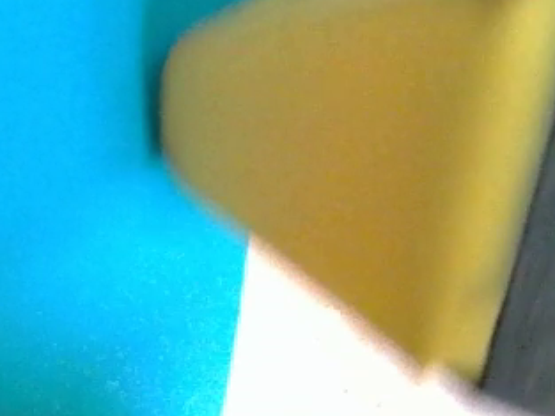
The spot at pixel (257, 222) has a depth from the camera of 7 cm.
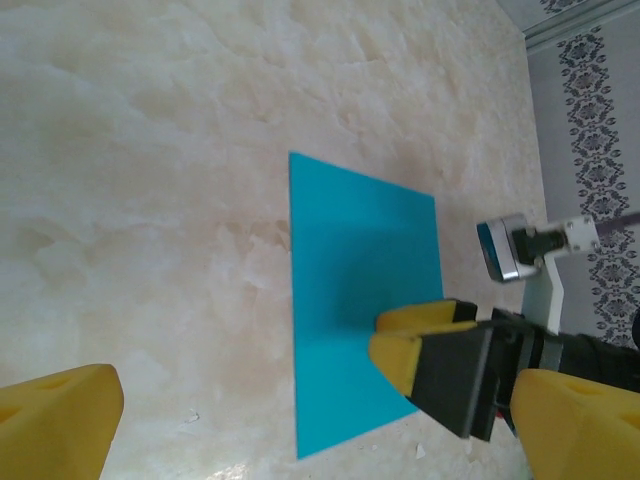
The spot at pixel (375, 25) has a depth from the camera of 36 cm.
